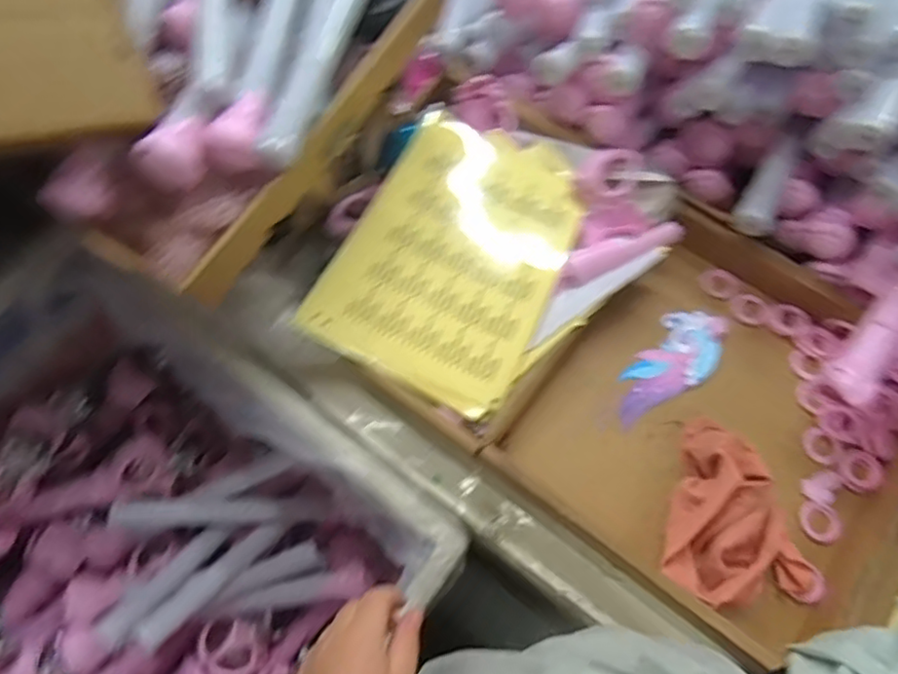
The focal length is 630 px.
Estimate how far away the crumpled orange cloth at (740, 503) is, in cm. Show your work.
Edges: (702, 417), (798, 602)
Real size: about 20.2 cm
Size in pixels = sqrt((798 - 702)^2 + (602 - 417)^2) = 208 px
Depth = focal length * real size / size in pixels = 630 * 20.2 / 208 = 61.2 cm
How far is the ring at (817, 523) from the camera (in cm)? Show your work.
Edges: (820, 504), (820, 544)
Real size: about 4.0 cm
Size in pixels = 544 - 504 = 40 px
Depth = focal length * real size / size in pixels = 630 * 4.0 / 40 = 63.0 cm
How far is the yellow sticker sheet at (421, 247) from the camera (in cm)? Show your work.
Edges: (543, 143), (419, 391)
Real size: about 30.7 cm
Size in pixels = sqrt((543 - 419)^2 + (391 - 143)^2) = 277 px
Depth = focal length * real size / size in pixels = 630 * 30.7 / 277 = 69.8 cm
